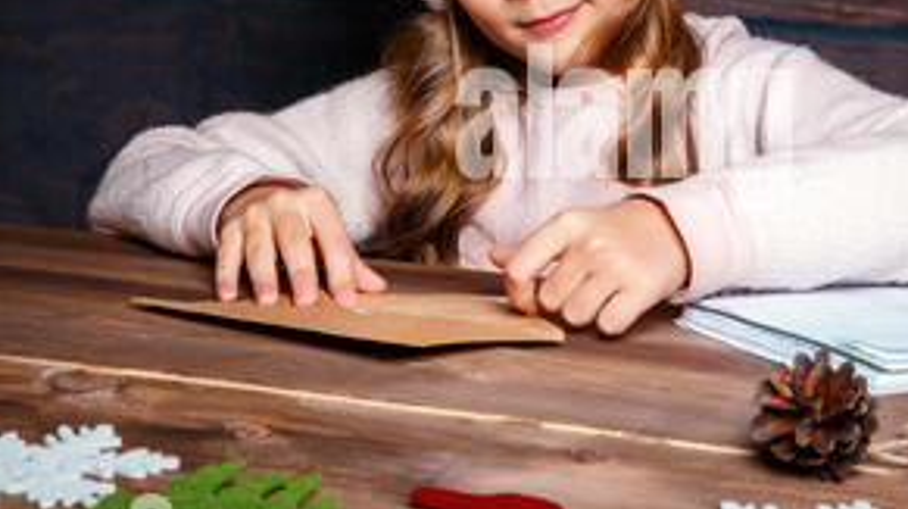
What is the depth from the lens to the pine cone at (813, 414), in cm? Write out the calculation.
Edges: (751, 420), (878, 419)
Real size across the line of sight: about 6.3 cm
Size in the image = sqrt((878 - 751)^2 + (420 - 419)^2) = 127 px
Focal length: about 1250 px
Depth = focal length * real size / size in the image = 1250 * 6.3 / 127 = 62.0 cm
